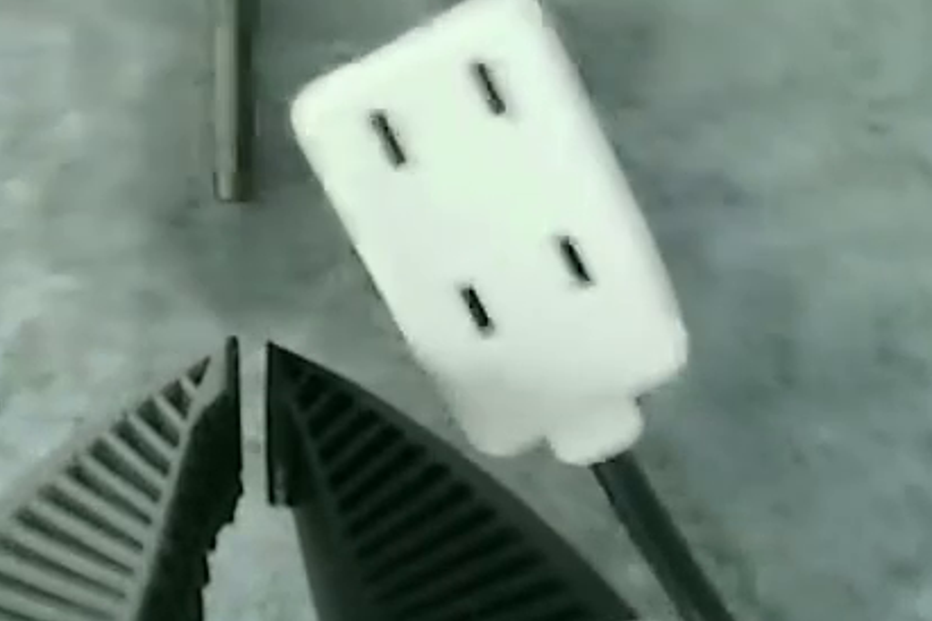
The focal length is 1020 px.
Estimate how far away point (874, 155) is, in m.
0.130
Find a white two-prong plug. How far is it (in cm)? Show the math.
Position in the image: (463, 162)
Opposite edges: (401, 37), (620, 450)
Apparent size = √((620 - 401)² + (450 - 37)²) = 467 px
True size ≈ 5.6 cm
Depth = focal length · true size / apparent size = 1020 · 5.6 / 467 = 12.2 cm
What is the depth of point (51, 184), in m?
0.135
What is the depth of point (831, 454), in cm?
13.7
